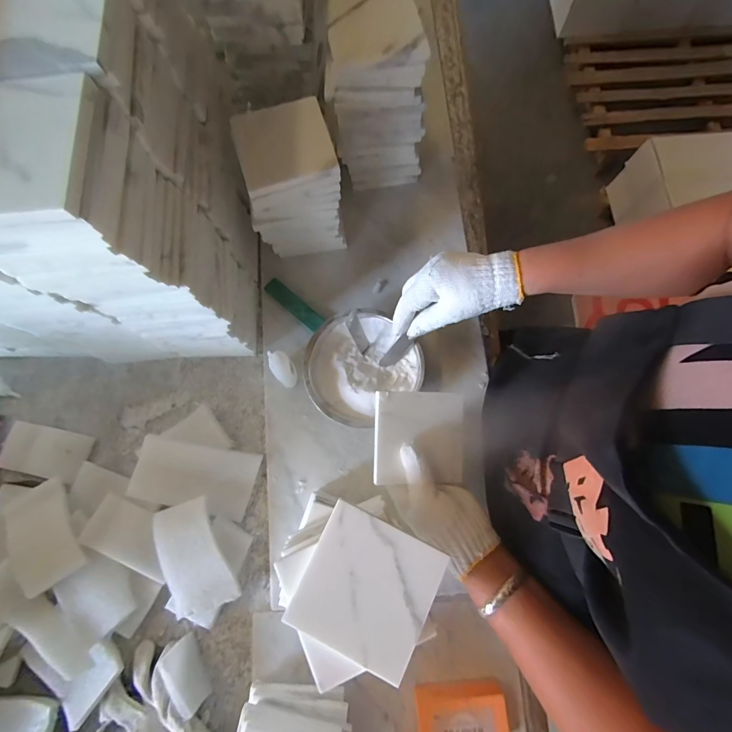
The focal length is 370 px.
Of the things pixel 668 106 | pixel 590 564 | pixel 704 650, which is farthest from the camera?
pixel 668 106

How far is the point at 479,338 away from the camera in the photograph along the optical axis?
0.50 meters

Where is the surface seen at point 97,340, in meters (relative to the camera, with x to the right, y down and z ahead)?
(-0.311, -0.029, 0.425)

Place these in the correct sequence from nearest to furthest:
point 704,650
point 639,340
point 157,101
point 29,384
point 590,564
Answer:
point 704,650 < point 639,340 < point 590,564 < point 157,101 < point 29,384

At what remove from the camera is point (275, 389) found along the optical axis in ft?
1.62

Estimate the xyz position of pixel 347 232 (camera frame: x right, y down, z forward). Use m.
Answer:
(-0.028, -0.194, 0.535)

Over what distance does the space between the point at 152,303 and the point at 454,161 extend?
48.5 cm

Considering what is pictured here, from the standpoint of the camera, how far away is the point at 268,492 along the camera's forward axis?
1.562ft

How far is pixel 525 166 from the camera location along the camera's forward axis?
1.56 metres

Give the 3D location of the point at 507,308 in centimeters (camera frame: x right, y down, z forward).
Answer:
(15.2, -6.2, 39.3)

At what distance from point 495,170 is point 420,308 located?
4.896 ft

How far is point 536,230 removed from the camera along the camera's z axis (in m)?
1.58

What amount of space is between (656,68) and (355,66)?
1832 millimetres

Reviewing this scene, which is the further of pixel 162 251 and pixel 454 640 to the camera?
pixel 454 640

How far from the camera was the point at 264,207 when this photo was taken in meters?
0.41

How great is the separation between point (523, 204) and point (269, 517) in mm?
1641

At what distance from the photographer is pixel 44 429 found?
488 millimetres

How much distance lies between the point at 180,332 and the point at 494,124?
5.659ft

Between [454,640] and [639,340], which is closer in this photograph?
[639,340]

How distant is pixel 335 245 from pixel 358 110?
0.17m

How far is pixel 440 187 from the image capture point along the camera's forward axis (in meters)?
0.56

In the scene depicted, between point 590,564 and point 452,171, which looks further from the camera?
point 452,171

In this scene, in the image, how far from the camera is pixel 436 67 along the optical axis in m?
0.62
